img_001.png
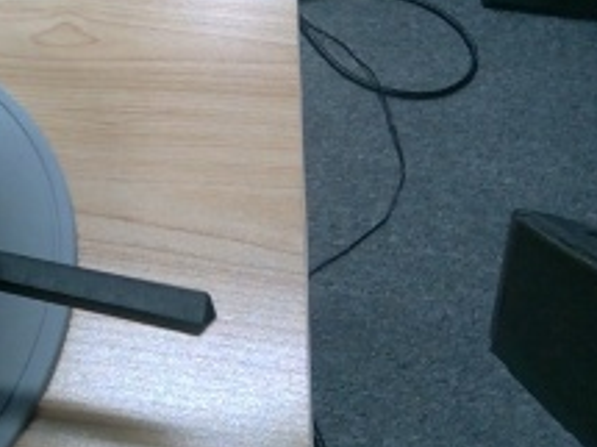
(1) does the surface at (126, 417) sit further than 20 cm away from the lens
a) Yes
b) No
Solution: b)
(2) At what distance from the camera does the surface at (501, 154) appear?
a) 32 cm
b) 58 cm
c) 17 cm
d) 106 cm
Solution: d)
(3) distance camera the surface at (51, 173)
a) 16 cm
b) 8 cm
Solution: a)
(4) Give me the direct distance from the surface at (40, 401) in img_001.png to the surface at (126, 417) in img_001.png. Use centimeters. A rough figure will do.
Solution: 2 cm
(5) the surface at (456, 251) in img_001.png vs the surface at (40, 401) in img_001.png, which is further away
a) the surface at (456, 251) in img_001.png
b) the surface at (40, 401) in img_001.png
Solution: a)
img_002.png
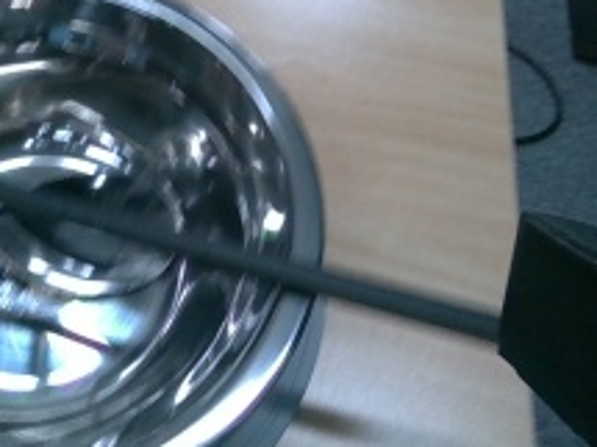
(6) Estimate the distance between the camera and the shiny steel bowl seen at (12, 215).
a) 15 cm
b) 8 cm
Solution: a)
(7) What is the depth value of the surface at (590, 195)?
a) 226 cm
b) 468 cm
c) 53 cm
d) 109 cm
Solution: d)
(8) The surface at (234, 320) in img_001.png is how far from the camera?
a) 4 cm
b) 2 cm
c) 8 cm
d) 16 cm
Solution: d)
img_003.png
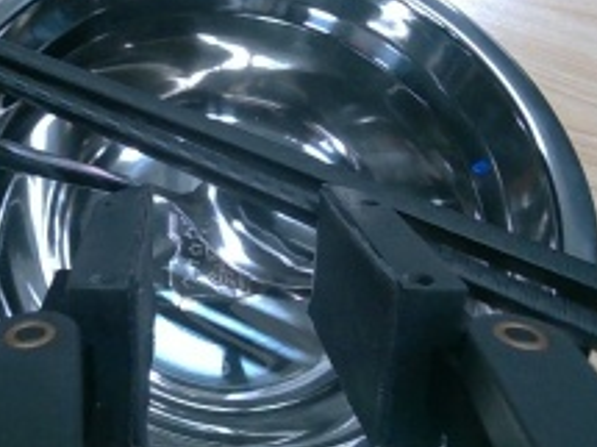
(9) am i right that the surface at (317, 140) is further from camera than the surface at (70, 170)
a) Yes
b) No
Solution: a)
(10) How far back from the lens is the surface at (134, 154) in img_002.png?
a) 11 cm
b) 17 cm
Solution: b)
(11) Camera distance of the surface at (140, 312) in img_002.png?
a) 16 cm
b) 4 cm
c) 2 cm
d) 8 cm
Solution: a)
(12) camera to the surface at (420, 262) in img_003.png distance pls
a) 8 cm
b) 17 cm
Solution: a)
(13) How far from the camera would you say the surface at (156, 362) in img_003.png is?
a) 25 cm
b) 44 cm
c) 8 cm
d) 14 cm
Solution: d)
